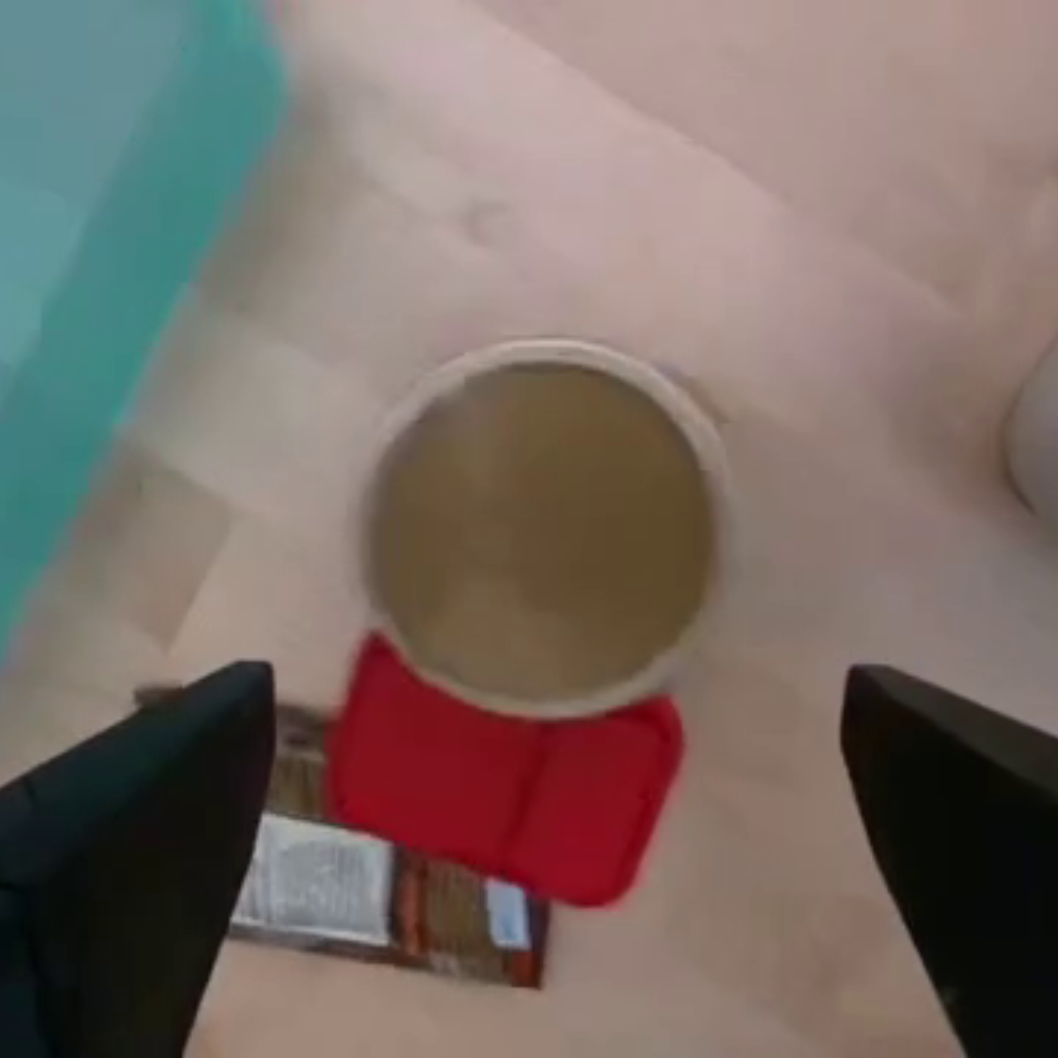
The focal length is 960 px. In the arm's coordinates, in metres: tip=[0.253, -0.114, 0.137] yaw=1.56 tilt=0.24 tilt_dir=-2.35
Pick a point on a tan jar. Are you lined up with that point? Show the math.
Tan jar: pixel (542, 530)
Spot straight below the gripper: (582, 611)
Offset right in the picture ≈ -0.006 m
Offset up in the picture ≈ 0.012 m
Picture right, in the arm's axes = (cos(yaw), sin(yaw)) = (cos(1.56), sin(1.56)) = (0.011, 1.000)
Picture up, in the arm's axes = (-sin(yaw), cos(yaw)) = (-1.000, 0.011)
Move = offset right * picture right + offset up * picture up = -0.006 * (0.011, 1.000) + 0.012 * (-1.000, 0.011) = (-0.012, -0.006) m
New position = tip + move = (0.253, -0.114) + (-0.012, -0.006) = (0.241, -0.120) m
Length of the move = sqrt((-0.012)^2 + (-0.006)^2) = 0.013 m
Lined up (within 0.02 m)? 0.013 < 0.02, so yes
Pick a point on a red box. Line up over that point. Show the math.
Red box: pixel (509, 789)
Spot straight below the gripper: (582, 611)
Offset right in the picture ≈ -0.015 m
Offset up in the picture ≈ -0.043 m
Picture right, in the arm's axes = (cos(yaw), sin(yaw)) = (cos(1.56), sin(1.56)) = (0.011, 1.000)
Picture up, in the arm's axes = (-sin(yaw), cos(yaw)) = (-1.000, 0.011)
Move = offset right * picture right + offset up * picture up = -0.015 * (0.011, 1.000) + (-0.043) * (-1.000, 0.011) = (0.043, -0.015) m
New position = tip + move = (0.253, -0.114) + (0.043, -0.015) = (0.296, -0.129) m
Length of the move = sqrt(0.043^2 + (-0.015)^2) = 0.046 m
Lined up before the move (within 0.02 m)? 0.046 >= 0.02, so no
